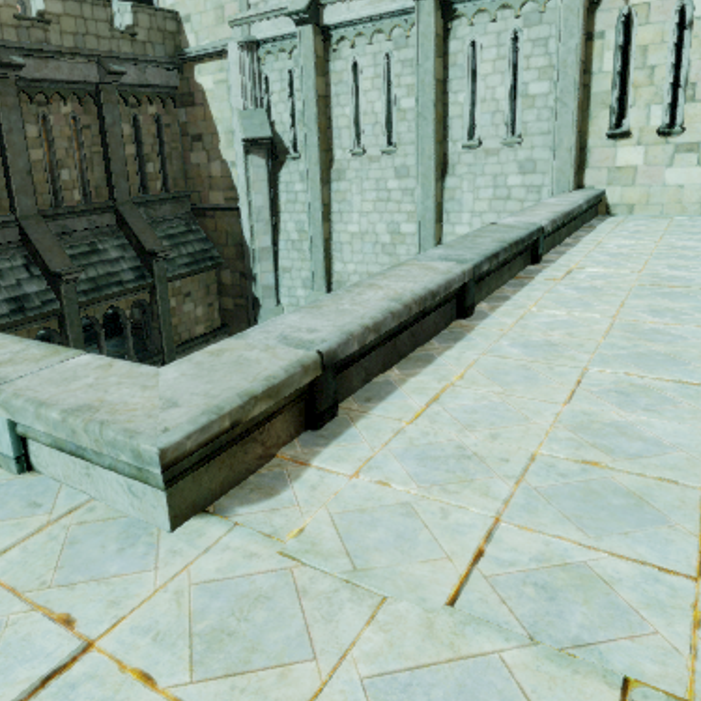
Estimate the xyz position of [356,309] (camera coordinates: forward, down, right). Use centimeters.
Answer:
(513, -36, 2)

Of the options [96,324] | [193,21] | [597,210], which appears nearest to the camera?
[597,210]

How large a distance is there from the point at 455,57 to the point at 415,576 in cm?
1463

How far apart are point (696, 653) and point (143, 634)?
2.17m

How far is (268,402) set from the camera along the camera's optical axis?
3640 millimetres

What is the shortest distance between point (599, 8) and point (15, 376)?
14.2m

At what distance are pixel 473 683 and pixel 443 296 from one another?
4.33m

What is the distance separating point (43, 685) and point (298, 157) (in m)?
16.9

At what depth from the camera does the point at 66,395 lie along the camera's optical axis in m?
3.49

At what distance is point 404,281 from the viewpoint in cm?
608

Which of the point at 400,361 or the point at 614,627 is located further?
the point at 400,361

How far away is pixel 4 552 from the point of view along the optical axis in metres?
3.02

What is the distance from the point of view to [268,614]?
2668mm

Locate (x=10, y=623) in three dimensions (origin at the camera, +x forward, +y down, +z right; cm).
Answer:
(255, 120, -151)

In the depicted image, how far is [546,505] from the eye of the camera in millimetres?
3463

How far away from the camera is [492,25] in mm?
14147

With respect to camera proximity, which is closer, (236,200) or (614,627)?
(614,627)

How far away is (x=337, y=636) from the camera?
8.41 feet

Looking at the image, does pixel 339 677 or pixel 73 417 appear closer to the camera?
pixel 339 677

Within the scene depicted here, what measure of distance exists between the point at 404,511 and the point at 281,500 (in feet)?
2.31

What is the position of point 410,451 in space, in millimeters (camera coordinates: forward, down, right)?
(3998, 637, 358)

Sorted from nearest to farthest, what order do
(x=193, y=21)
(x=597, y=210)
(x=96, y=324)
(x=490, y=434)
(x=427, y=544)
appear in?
(x=427, y=544) < (x=490, y=434) < (x=597, y=210) < (x=96, y=324) < (x=193, y=21)

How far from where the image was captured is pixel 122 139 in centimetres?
1666
